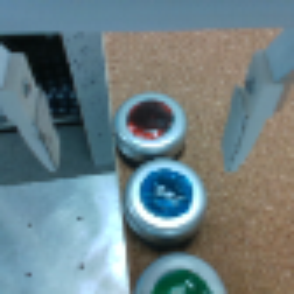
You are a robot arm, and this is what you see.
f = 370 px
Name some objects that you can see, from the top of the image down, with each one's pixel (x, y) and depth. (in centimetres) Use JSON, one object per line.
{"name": "blue glitter jar", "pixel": [166, 201], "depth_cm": 29.2}
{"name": "green glitter jar", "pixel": [180, 271], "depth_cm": 26.9}

